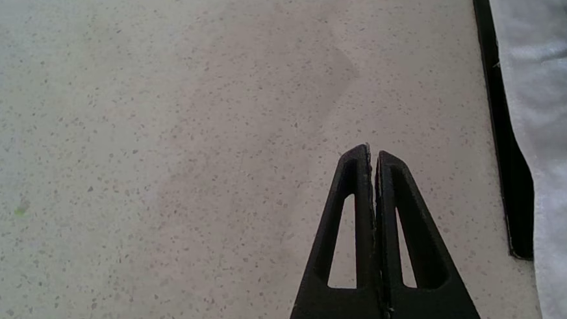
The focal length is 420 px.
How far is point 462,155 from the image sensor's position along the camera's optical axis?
35.0cm

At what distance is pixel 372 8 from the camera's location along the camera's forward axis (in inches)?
18.57

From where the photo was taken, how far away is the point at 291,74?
1.373 feet

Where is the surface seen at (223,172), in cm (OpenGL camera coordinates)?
(-4.8, -1.1, -35.7)

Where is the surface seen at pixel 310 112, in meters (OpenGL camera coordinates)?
(0.026, 0.042, -0.389)

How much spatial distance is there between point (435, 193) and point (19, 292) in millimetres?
318

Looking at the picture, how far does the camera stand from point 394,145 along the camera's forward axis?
0.361m

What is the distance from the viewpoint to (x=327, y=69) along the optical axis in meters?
0.420

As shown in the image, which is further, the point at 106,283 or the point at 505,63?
the point at 505,63

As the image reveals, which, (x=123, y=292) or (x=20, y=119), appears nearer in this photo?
(x=123, y=292)

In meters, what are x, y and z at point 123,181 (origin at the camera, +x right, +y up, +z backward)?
(-0.130, -0.019, -0.361)

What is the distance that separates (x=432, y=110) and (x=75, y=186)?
31.4cm

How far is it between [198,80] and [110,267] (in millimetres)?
191

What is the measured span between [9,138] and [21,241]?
0.109 metres

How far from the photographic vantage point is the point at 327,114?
1.268 ft

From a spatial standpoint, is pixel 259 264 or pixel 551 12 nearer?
pixel 259 264

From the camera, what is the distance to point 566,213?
0.300 m

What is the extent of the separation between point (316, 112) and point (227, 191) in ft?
0.364

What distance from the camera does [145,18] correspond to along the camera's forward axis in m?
0.481

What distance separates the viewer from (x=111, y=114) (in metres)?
0.404

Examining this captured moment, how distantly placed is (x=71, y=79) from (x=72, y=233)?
0.170 m
